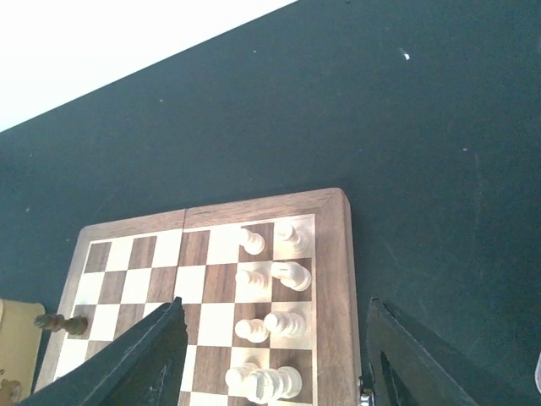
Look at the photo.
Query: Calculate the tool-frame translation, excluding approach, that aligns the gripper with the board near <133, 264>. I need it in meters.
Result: You'd move 0.129 m to the left and 0.112 m down.
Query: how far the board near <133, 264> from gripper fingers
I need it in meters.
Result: Around 0.245 m to the board near <133, 264>.
